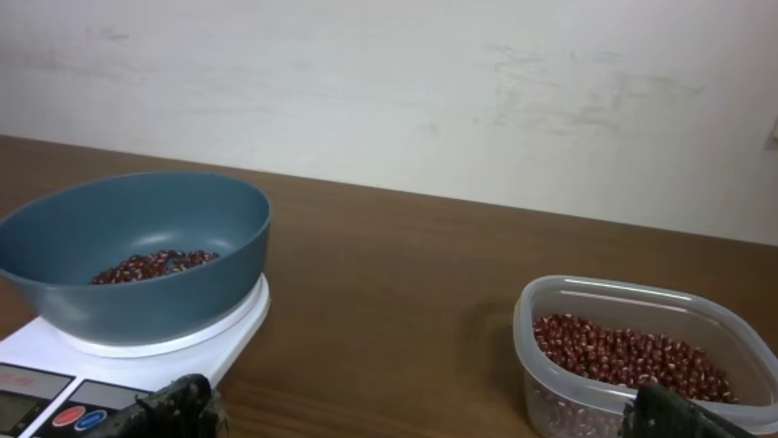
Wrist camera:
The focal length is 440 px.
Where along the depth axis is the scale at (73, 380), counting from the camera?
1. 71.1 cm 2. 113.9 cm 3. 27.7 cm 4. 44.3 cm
3.
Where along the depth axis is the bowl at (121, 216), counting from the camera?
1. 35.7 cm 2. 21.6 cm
1.
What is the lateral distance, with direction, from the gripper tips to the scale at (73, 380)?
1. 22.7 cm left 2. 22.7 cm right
1.
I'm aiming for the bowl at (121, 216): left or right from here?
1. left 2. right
1.
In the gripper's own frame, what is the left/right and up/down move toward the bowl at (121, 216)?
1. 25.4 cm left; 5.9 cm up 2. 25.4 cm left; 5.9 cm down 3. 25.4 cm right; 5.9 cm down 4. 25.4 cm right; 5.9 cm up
2.
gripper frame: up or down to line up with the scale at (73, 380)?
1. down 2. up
1.
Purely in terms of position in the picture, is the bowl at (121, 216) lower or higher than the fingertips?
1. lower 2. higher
2.
